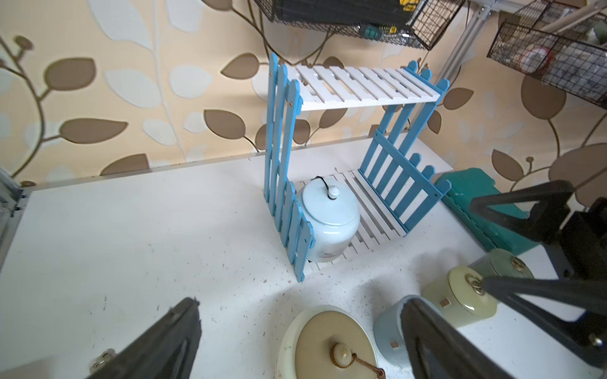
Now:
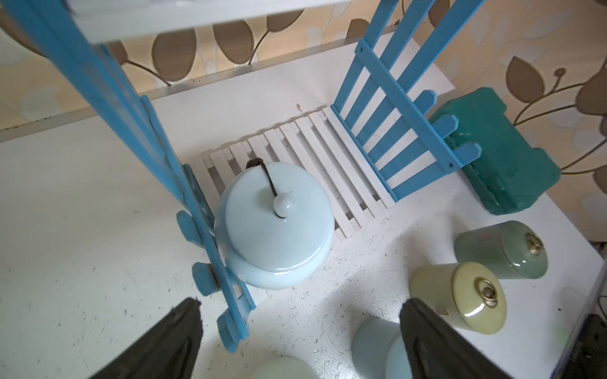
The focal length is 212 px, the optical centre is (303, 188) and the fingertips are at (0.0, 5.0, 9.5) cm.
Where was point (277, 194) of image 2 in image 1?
[329, 187]
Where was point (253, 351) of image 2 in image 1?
[299, 310]
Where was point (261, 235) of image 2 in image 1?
[321, 204]
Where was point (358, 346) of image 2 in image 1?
[378, 328]
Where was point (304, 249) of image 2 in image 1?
[343, 217]
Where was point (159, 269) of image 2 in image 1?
[245, 245]
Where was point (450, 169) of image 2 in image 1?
[436, 198]
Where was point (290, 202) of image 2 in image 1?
[337, 189]
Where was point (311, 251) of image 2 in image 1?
[347, 219]
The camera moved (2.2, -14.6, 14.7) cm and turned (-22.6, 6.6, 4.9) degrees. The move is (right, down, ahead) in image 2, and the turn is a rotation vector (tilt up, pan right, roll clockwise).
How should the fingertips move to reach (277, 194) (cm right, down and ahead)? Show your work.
Match in image 1: (329, 187)
Lens distortion: small
Without the rotation = (329, 187) rotated by (22.6, -6.6, -4.9) degrees = (301, 98)
Disparity in y = 98 - 194 = -96 px
Pixels from centre = 98 - 188 = -90 px
Depth = (focal length * move down - pixels from centre * move ahead) / disparity = (212 * (-14.6) - (-90) * 14.7) / (-96) = (-3095.2 - (-1323)) / (-96) = -1772.2 / (-96) = 18.5 cm
Right of the camera = (x - centre x) * depth / focal length = (277 - 303) * 18.5 / 212 = -2.3 cm
Down from the camera = (y - centre y) * depth / focal length = (194 - 188) * 18.5 / 212 = 0.5 cm
From the fingertips = (right, down, depth) - fingertips = (-2.3, 0.5, 18.5) - (0.0, 5.0, 9.5) = (-2.3, -4.5, 9.0) cm
Would the fingertips close on that exact spot? no
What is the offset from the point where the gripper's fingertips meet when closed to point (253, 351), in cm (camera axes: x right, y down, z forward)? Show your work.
Match in image 1: (299, 310)
Lens distortion: small
Without the rotation = (299, 310) rotated by (22.6, -6.6, -4.9) degrees = (282, 217)
Disparity in y = 217 - 351 = -134 px
Pixels from centre = 217 - 188 = 29 px
Depth = (focal length * move down - pixels from centre * move ahead) / disparity = (212 * (-14.6) - 29 * 14.7) / (-134) = (-3095.2 - 426.3) / (-134) = -3521.5 / (-134) = 26.3 cm
Right of the camera ~ -6.2 cm
Down from the camera ~ 19.1 cm
From the fingertips = (right, down, depth) - fingertips = (-6.2, 19.1, 26.3) - (0.0, 5.0, 9.5) = (-6.2, 14.1, 16.8) cm
Would the fingertips close on that exact spot? no
